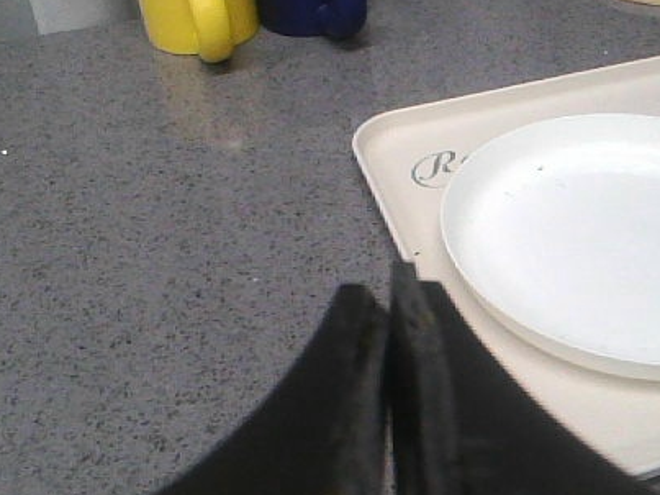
Question: Okay, how far behind the spot at 637,208 does the spot at 48,127 sit, in inches?
Answer: 5.2 inches

Question: Checking: how far is the spot at 210,415 from the spot at 200,177, in inches?
Answer: 6.8 inches

Question: is the spot at 305,322 more distant from the lens than the spot at 200,177
Answer: No

Question: What's the camera-distance offset of the spot at 107,304 beyond the spot at 210,415, in inches?
Answer: 2.3 inches

Question: Estimate depth: the spot at 416,63. (in inches)
Answer: 21.9 inches

Question: I want to know how far the spot at 637,208 is from the spot at 416,63. (in inches)
Answer: 8.3 inches

